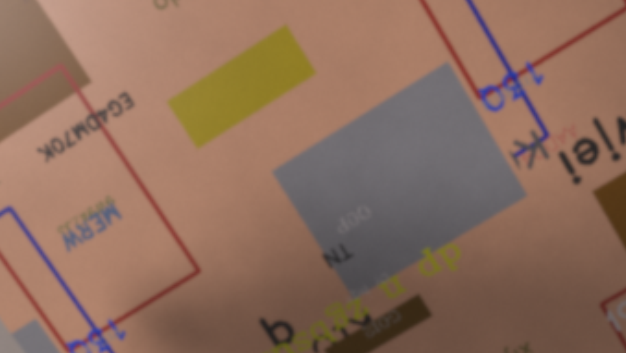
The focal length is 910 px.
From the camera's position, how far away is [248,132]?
0.198 m

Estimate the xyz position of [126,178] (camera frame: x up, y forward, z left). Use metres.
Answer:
(0.000, 0.200, 0.041)

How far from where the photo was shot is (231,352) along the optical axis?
0.679ft

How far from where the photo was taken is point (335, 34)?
19.5 cm

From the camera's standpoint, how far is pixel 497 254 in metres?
0.204

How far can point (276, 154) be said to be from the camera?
199mm

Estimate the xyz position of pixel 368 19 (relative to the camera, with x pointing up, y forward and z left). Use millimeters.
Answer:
(33, 194, -12)

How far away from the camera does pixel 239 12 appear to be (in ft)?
0.636

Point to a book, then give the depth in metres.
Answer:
[372, 191], 0.201 metres

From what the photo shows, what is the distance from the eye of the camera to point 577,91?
19.8cm

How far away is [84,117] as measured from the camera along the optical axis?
19.7cm
